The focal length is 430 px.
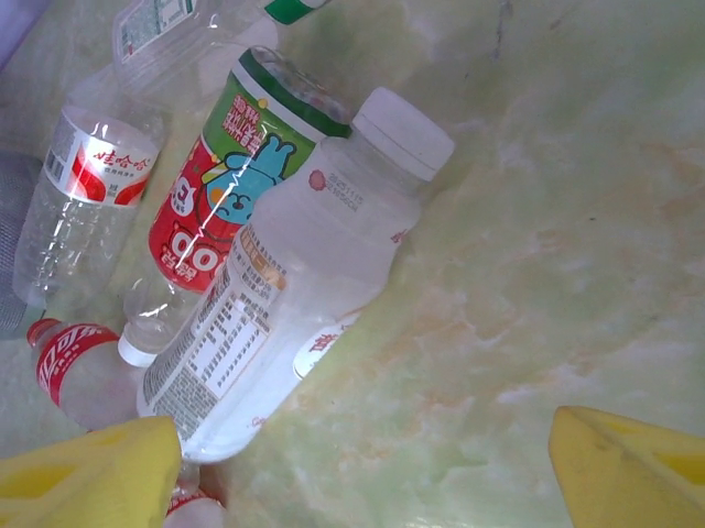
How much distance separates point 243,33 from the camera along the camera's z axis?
23.5 cm

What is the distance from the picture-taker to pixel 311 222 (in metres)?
0.16

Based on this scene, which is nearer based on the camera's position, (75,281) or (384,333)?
(384,333)

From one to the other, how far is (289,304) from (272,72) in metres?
0.10

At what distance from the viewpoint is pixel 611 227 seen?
0.524 feet

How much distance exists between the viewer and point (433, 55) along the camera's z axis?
204 mm

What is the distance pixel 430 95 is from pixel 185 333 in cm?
16.2

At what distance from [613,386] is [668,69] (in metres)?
0.12

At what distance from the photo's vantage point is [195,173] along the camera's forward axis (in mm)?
206

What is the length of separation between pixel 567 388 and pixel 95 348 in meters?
0.30

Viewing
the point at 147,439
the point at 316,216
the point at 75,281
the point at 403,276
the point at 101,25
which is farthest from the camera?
the point at 101,25

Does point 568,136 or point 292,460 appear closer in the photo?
point 568,136

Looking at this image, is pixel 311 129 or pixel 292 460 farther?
pixel 292 460

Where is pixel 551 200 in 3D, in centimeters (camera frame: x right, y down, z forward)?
(7.9, -2.6, 17.2)

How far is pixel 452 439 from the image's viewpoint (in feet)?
0.63

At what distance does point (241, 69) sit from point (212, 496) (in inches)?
10.45

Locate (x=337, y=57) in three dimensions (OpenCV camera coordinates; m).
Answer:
(-0.010, -0.116, 0.238)

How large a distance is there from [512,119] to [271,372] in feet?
0.50

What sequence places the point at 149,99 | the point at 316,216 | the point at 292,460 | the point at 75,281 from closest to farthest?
the point at 316,216 < the point at 292,460 < the point at 149,99 < the point at 75,281

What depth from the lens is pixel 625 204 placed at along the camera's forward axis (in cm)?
15.7

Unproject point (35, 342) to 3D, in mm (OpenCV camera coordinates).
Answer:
(-276, 67, 366)

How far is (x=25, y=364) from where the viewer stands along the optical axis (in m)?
0.48

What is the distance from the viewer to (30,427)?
1.526 ft
